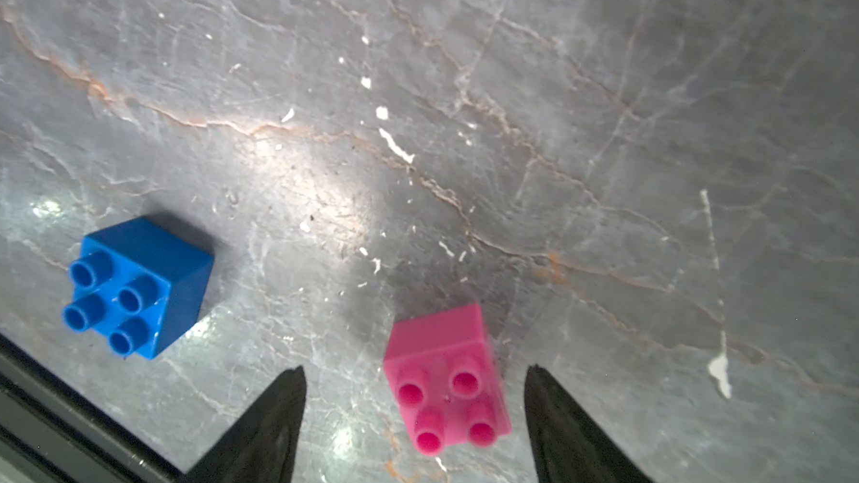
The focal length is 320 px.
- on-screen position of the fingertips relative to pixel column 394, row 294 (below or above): below
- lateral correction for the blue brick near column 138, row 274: left
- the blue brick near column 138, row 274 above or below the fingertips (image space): above
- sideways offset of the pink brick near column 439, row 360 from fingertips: 0.6 centimetres right
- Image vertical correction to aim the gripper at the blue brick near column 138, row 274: up
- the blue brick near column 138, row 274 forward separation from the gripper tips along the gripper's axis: 1.8 centimetres
